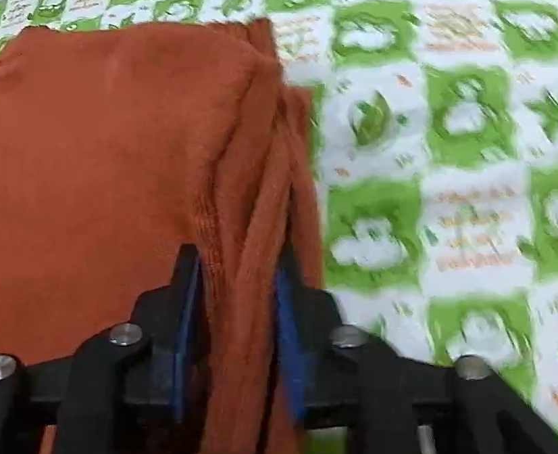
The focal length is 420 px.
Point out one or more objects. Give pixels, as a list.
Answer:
- garment [78,192]

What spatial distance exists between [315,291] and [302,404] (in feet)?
0.107

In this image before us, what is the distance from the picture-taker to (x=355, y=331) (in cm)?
8.5

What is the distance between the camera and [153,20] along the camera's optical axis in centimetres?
21.7

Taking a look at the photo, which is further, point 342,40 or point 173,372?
point 342,40

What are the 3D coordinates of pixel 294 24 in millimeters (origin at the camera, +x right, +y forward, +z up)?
(9, 178, 93)

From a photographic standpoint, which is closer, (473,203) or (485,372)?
(485,372)

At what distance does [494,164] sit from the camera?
0.448 ft

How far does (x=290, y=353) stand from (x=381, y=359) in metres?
0.019

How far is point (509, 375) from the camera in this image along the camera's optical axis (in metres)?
0.110

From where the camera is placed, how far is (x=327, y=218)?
151 mm

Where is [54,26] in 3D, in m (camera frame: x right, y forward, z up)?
(-0.159, 0.238, 0.137)

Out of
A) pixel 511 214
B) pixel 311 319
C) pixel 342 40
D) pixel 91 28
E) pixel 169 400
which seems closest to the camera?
pixel 169 400

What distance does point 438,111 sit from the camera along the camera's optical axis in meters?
0.147

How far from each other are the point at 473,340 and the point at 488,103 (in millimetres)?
88

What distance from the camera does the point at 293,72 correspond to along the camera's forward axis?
6.58 inches

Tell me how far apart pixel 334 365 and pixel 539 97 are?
132 millimetres

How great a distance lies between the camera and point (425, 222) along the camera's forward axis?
0.457 ft
